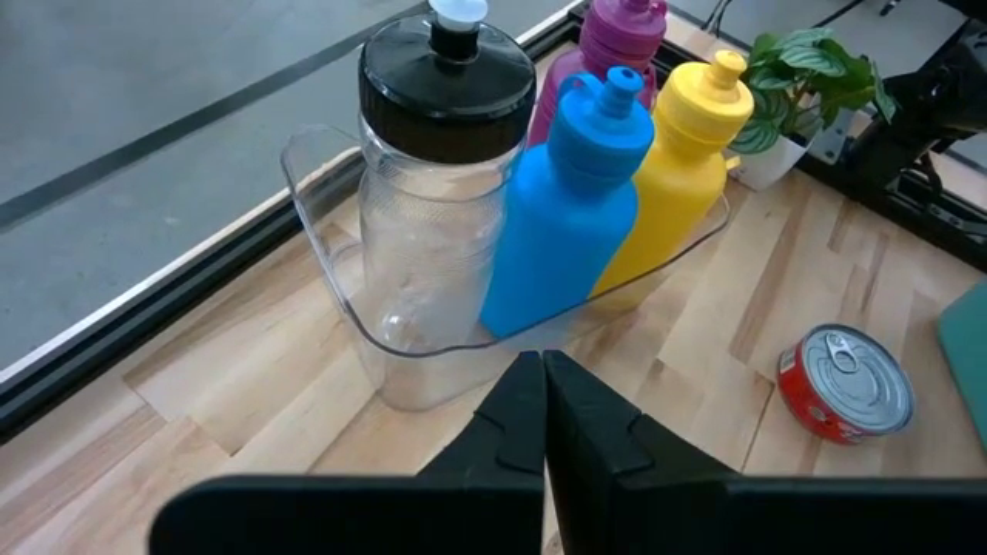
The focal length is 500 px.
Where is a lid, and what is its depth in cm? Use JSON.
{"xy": [448, 71], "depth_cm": 17.5}
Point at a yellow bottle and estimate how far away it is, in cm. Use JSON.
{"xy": [704, 107], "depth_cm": 25.1}
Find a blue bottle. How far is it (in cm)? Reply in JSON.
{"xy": [571, 208], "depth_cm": 25.0}
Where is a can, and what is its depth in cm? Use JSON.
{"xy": [844, 386], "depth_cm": 35.5}
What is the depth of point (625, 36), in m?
0.283
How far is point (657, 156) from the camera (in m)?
0.279
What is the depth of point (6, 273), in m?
1.155
